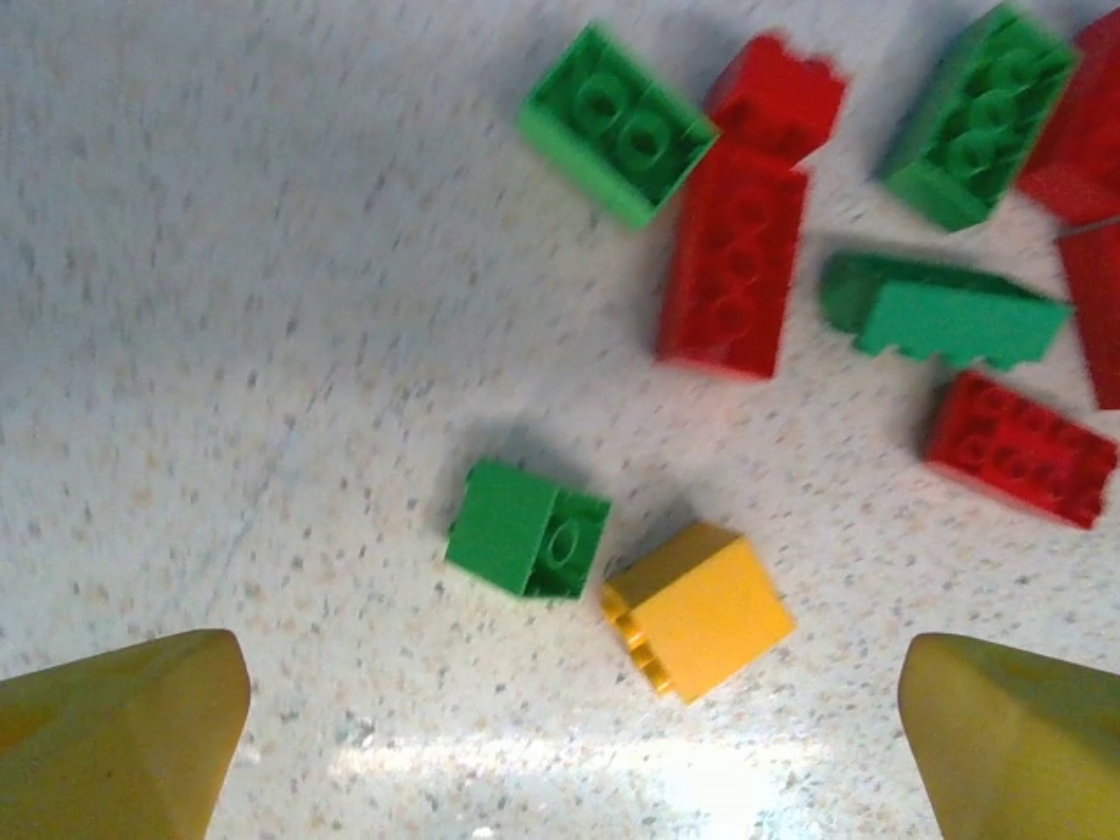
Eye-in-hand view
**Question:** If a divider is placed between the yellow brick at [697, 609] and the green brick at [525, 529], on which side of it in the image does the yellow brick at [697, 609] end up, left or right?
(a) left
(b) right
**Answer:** (b) right

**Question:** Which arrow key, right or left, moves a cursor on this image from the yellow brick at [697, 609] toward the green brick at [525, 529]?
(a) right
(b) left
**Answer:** (b) left

